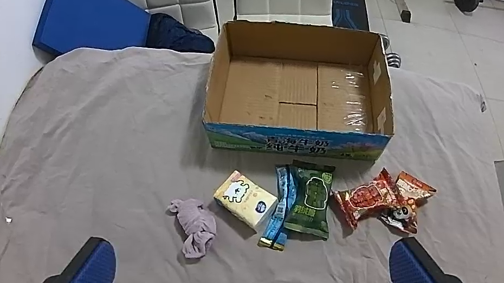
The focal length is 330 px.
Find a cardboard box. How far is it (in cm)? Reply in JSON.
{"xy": [286, 87], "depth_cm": 70.2}
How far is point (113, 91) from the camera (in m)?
0.70
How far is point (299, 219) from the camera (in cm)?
54.5
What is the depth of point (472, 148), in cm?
63.4
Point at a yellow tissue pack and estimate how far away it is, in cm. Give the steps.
Pixel: (238, 192)
Edges: (223, 183), (269, 215)
Size in pixels = √((269 − 223)² + (215 − 183)²) = 56 px
Real size ≈ 9.8 cm
Distance from the camera = focal length × real size / size in pixels = 330 × 9.8 / 56 = 57.8 cm
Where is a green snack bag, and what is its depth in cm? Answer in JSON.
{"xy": [308, 217], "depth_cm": 54.9}
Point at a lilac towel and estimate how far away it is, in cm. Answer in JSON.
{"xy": [199, 224], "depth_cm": 52.5}
